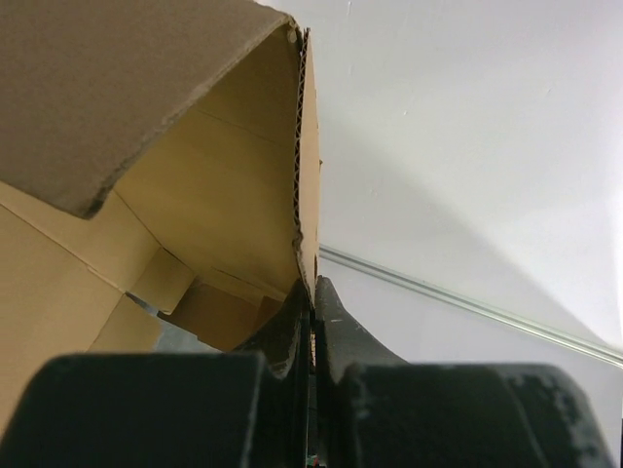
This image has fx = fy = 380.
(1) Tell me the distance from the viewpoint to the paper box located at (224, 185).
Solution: approximately 21.0 cm
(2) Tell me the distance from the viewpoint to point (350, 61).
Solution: approximately 49.1 cm
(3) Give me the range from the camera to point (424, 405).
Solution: approximately 3.1 cm
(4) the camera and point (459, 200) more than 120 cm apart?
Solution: no
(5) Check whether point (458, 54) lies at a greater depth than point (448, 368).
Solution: yes
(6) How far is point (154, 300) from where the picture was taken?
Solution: approximately 40.0 cm
